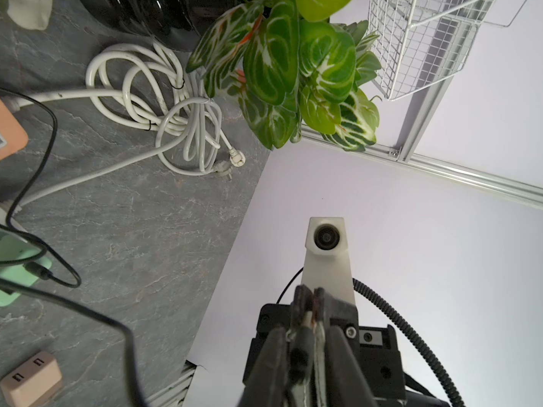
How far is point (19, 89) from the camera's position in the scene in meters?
0.250

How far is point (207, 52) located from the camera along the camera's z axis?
0.143m

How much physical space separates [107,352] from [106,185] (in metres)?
0.259

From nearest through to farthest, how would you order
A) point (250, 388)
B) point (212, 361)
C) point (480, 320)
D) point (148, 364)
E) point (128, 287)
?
point (250, 388), point (128, 287), point (148, 364), point (480, 320), point (212, 361)

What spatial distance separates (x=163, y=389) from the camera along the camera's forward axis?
0.629 m

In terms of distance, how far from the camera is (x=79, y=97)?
11.50 inches

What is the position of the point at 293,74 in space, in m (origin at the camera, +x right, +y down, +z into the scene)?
(0.012, -0.062, 0.130)

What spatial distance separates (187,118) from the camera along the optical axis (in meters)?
0.423

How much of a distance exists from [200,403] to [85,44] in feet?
2.571

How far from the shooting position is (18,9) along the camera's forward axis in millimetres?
222

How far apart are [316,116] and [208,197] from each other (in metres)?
0.406

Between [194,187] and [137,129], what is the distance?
162 millimetres

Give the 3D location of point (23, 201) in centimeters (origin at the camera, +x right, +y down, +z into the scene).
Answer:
(-23.3, -0.3, 27.4)

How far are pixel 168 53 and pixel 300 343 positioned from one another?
0.342m

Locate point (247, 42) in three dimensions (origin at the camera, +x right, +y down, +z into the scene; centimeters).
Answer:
(-1.4, -9.2, 15.7)

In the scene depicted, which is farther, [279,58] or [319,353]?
[279,58]

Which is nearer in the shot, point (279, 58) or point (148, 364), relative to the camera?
point (279, 58)

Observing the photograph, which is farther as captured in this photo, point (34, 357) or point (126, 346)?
point (126, 346)

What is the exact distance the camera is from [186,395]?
739 mm

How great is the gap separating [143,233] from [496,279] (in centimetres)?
81.3

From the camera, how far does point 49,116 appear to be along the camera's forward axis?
0.903ft

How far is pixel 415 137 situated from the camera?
1.965ft

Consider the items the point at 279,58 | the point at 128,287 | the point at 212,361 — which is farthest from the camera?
the point at 212,361
